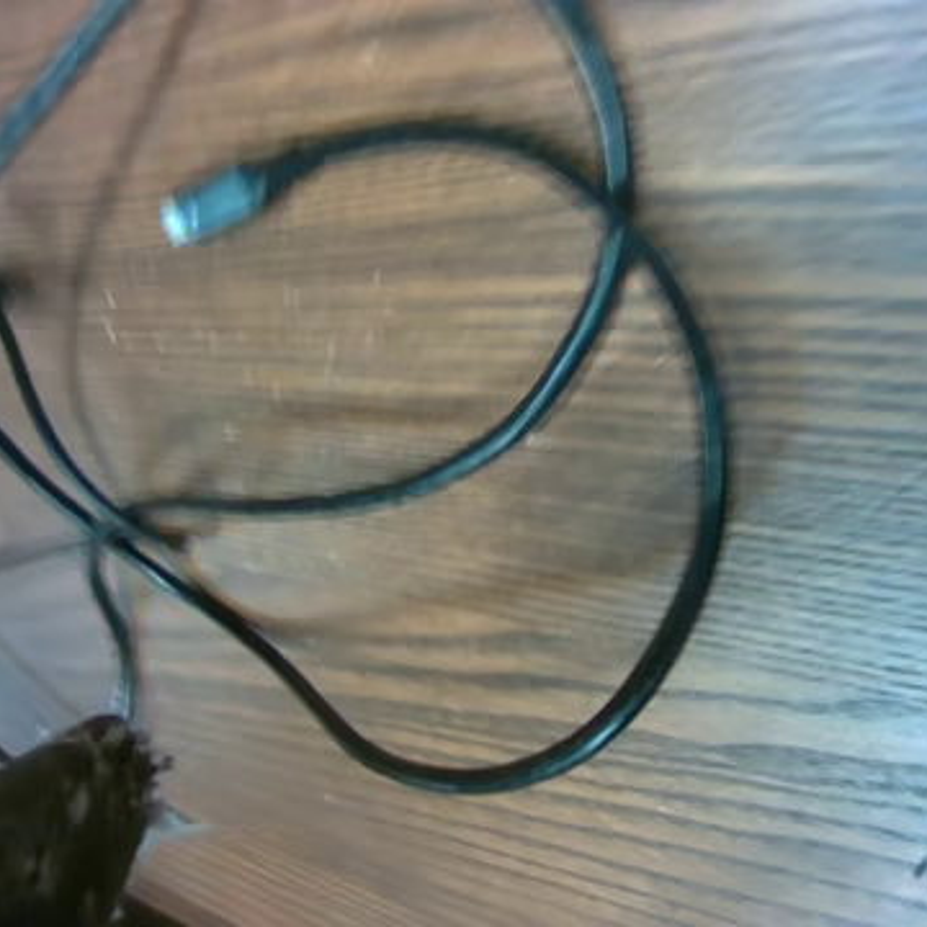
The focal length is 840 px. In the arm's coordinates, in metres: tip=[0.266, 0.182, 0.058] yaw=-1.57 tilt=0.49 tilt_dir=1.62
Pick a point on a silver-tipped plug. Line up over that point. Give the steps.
Silver-tipped plug: at (220, 204)
Where the gripper would land: (744, 510)
Error right in the image ≈ -0.114 m
Error up in the image ≈ 0.045 m
Image right, in the arm's axes = (cos(yaw), sin(yaw)) = (cos(-1.57), sin(-1.57)) = (0.001, -1.000)
Image up, in the arm's axes = (-sin(yaw), cos(yaw)) = (1.000, 0.001)
Move = error right × image right + error up × image up = -0.114 × (0.001, -1.000) + 0.045 × (1.000, 0.001) = (0.045, 0.114) m
Goal = tip + move = (0.266, 0.182) + (0.045, 0.114) = (0.311, 0.296) m
Distance to move = √(0.045² + 0.114²) = 0.123 m
Already lined up (within 0.02 m)? 0.123 ≥ 0.02, so no
